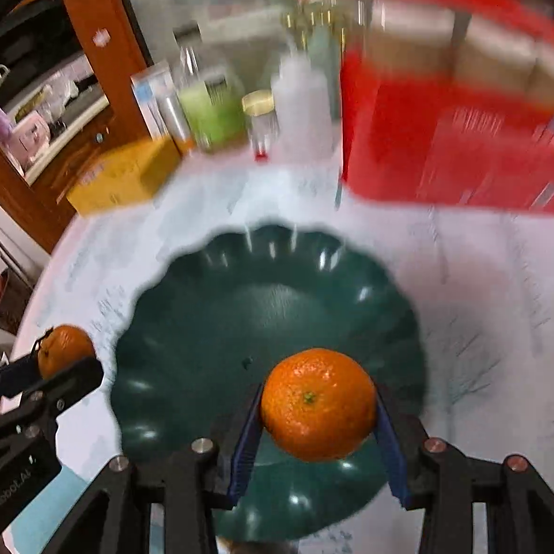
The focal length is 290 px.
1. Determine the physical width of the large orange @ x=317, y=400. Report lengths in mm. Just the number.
44
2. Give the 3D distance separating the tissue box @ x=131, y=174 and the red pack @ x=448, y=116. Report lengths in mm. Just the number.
360
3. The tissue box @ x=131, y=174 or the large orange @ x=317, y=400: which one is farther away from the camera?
tissue box
